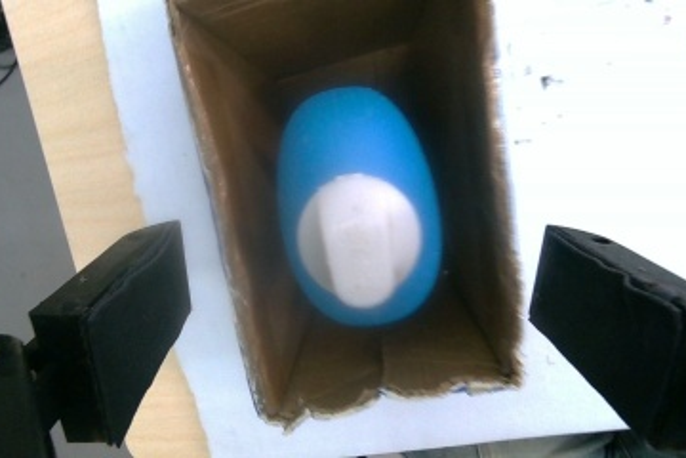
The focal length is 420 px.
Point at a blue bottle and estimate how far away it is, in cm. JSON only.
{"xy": [359, 224], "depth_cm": 10.2}
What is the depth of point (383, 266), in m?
0.102
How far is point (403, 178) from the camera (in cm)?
12.5
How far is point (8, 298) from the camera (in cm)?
112.4
